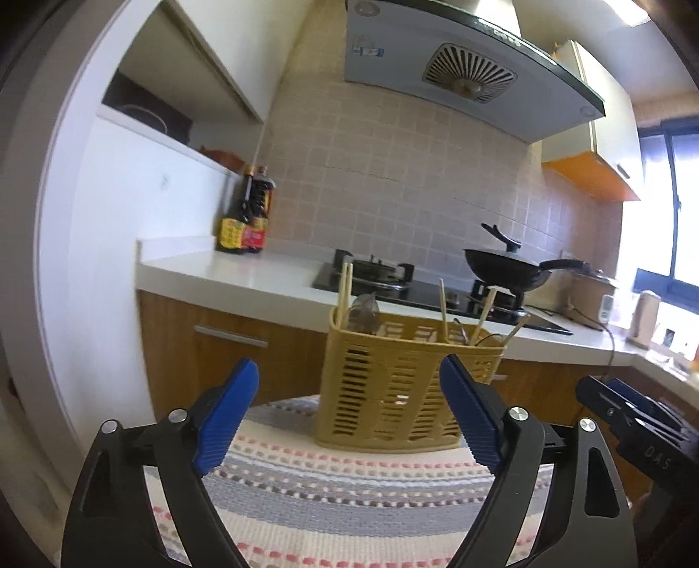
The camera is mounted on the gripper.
Please compare the point at (353,406) and the point at (527,109) and say which is nearer to the camera. -> the point at (353,406)
Not the pixel distance, the real one: how far is the point at (335,358) from the point at (353,406) in inches? Write numbers in words. -> two inches
Identify whichever of the point at (399,284) and the point at (288,300) lies farther from the camera. -> the point at (399,284)
The point at (466,489) is how far from the camera in inches? Write numbers in words. -> eight inches
What depth would a depth sensor at the camera report for the point at (323,479) in inches? Write numbers in words. -> eight inches
